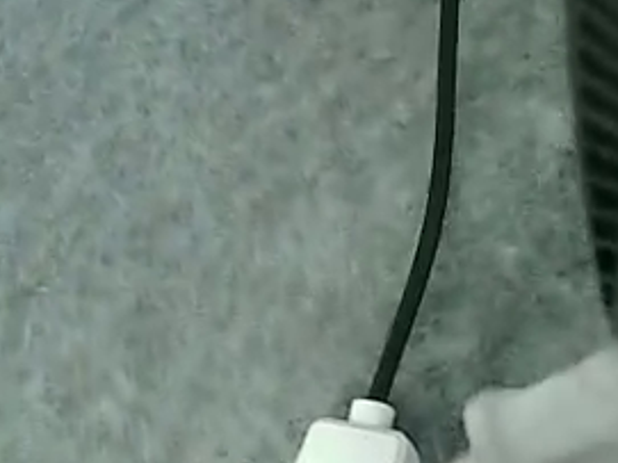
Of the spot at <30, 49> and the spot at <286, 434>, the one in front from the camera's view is the spot at <286, 434>.
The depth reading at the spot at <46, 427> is 11.8 inches.
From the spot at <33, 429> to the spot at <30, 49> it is 4.7 inches.
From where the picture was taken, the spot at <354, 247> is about 10.5 inches away.
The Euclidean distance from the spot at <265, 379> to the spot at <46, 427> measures 2.9 inches.
